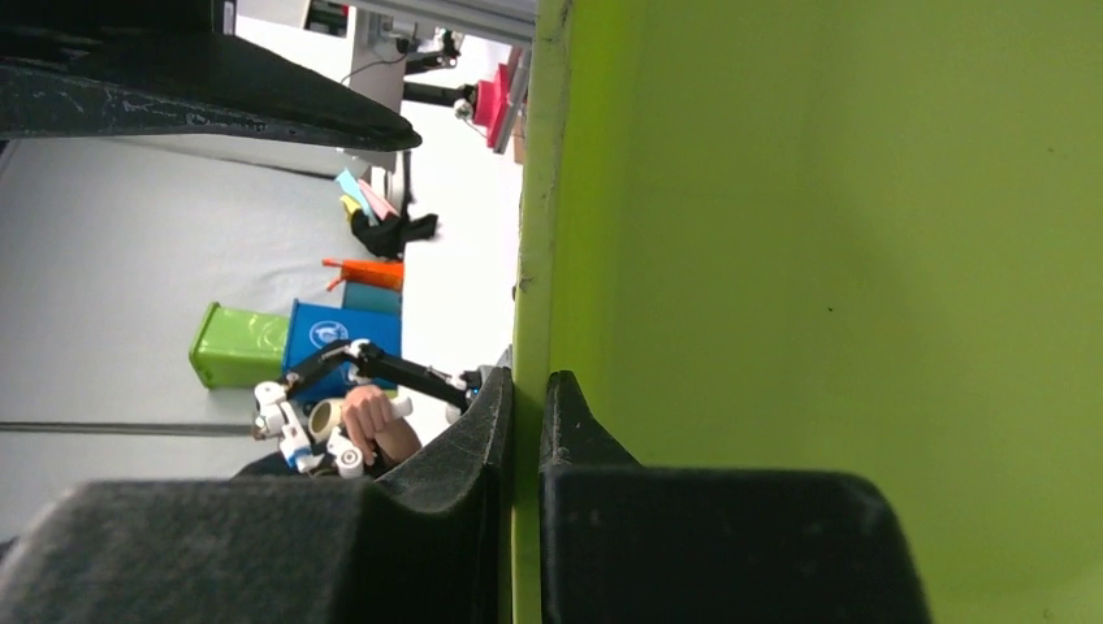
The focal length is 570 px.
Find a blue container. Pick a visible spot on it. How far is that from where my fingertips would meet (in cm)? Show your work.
Where the fingertips would meet: at (539, 380), depth ≈ 14.9 cm
Blue container: at (366, 298), depth ≈ 278.5 cm
Forward = object depth - fingertip depth = 278.5 - 14.9 = 263.6 cm
Right of the fingertips ≈ -96.1 cm
Down from the fingertips ≈ -7.4 cm
Straight-line distance = √(forward² + right² + down²) = √(263.6² + (-96.1)² + (-7.4)²) = 280.7 cm
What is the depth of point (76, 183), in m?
2.942
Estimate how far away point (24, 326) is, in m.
2.606
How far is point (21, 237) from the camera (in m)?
2.767
